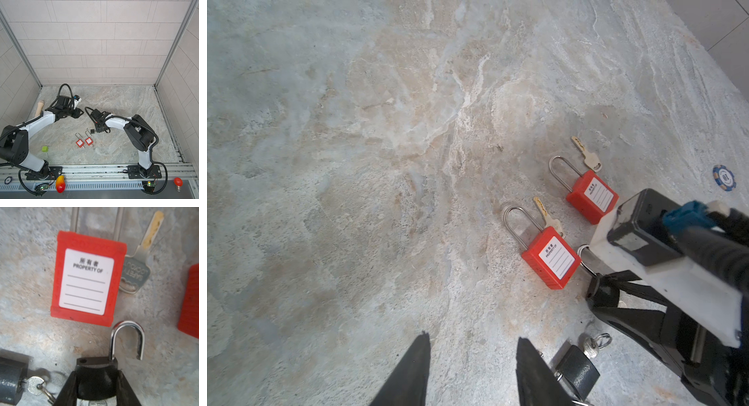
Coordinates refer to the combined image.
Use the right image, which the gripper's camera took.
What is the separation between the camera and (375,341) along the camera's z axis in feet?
0.579

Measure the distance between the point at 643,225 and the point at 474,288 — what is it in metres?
0.141

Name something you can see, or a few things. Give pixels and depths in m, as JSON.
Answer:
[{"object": "blue chip", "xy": [724, 178], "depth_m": 0.360}, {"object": "grey padlock", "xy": [576, 369], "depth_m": 0.202}, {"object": "loose key", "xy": [546, 215], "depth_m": 0.256}]

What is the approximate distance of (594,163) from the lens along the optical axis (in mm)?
300

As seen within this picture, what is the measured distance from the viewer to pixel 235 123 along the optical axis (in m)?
0.201

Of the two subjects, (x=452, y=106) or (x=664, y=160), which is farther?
(x=664, y=160)

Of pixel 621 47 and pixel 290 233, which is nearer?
pixel 290 233

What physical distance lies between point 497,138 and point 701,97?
406 mm

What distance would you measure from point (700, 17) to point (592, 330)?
2.174 feet

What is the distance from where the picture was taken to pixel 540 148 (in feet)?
0.937

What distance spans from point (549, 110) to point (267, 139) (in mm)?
310

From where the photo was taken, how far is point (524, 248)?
0.779ft

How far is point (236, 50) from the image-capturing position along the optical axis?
0.731 feet

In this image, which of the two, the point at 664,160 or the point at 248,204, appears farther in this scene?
the point at 664,160

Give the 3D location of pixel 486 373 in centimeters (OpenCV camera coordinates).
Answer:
(0.7, 13.9, 19.0)

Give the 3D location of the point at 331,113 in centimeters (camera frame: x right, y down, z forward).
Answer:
(-14.7, -8.3, 22.7)

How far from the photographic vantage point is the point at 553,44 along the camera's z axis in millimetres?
355

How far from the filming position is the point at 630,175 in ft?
1.026
